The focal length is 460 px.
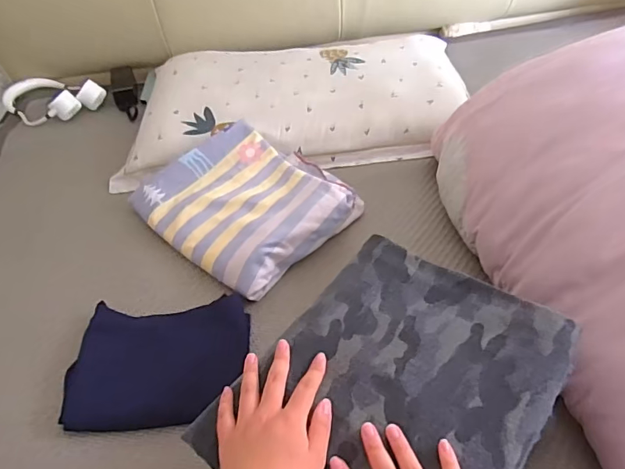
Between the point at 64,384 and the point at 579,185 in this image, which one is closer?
the point at 579,185

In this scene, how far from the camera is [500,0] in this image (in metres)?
1.233

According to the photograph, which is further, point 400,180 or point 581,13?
point 581,13

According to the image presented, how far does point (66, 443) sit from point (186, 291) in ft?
0.832

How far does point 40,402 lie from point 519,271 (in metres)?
0.647

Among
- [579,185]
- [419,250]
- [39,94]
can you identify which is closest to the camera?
[579,185]

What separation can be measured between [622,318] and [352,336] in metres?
0.264

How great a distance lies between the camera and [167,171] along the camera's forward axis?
2.785 feet

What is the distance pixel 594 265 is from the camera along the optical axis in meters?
0.489

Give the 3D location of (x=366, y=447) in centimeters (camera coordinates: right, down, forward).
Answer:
(4.6, 18.0, 38.7)

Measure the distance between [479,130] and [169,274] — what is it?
53.3 centimetres

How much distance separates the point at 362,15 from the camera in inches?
47.39

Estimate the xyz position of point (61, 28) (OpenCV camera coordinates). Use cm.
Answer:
(-81.1, -66.7, 148.2)

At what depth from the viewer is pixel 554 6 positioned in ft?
4.198

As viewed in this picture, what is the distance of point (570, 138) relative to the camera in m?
0.562

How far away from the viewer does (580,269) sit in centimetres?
49.9

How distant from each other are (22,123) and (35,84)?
195mm

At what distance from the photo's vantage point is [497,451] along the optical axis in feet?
1.222

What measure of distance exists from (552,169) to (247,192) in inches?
18.31

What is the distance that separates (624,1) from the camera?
1.295 meters

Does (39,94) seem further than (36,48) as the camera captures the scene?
No

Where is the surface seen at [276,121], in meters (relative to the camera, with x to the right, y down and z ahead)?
(-0.073, -0.228, 0.930)

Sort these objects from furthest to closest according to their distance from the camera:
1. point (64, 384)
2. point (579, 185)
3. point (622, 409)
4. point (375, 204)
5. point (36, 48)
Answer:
point (36, 48) → point (375, 204) → point (64, 384) → point (579, 185) → point (622, 409)
